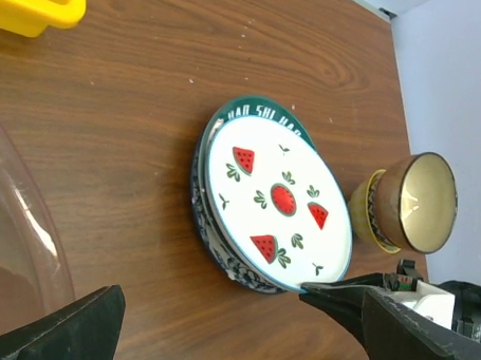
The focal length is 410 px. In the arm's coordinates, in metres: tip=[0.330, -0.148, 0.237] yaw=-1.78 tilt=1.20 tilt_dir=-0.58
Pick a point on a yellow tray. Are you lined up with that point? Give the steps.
Yellow tray: at (18, 2)
Going straight down, the gripper lands at: (42, 306)
Offset right in the image ~ -0.056 m
Offset up in the image ~ 0.191 m
Image right, in the arm's axes = (cos(yaw), sin(yaw)) = (cos(-1.78), sin(-1.78)) = (-0.208, -0.978)
Image up, in the arm's axes = (-sin(yaw), cos(yaw)) = (0.978, -0.208)
Move = offset right * image right + offset up * image up = -0.056 * (-0.208, -0.978) + 0.191 * (0.978, -0.208) = (0.198, 0.015) m
New position = tip + move = (0.330, -0.148) + (0.198, 0.015) = (0.528, -0.133) m
Length of the move = sqrt(0.198**2 + 0.015**2) = 0.199 m
Lined up (within 0.02 m)? 0.199 >= 0.02, so no
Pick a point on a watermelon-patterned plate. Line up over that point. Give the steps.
Watermelon-patterned plate: at (276, 201)
Going straight down, the gripper lands at: (42, 306)
Offset right in the image ~ 0.215 m
Offset up in the image ~ 0.118 m
Image right, in the arm's axes = (cos(yaw), sin(yaw)) = (cos(-1.78), sin(-1.78)) = (-0.208, -0.978)
Image up, in the arm's axes = (-sin(yaw), cos(yaw)) = (0.978, -0.208)
Move = offset right * image right + offset up * image up = 0.215 * (-0.208, -0.978) + 0.118 * (0.978, -0.208) = (0.071, -0.235) m
New position = tip + move = (0.330, -0.148) + (0.071, -0.235) = (0.401, -0.383) m
Length of the move = sqrt(0.071**2 + (-0.235)**2) = 0.245 m
Lined up already (within 0.02 m)? 0.245 >= 0.02, so no
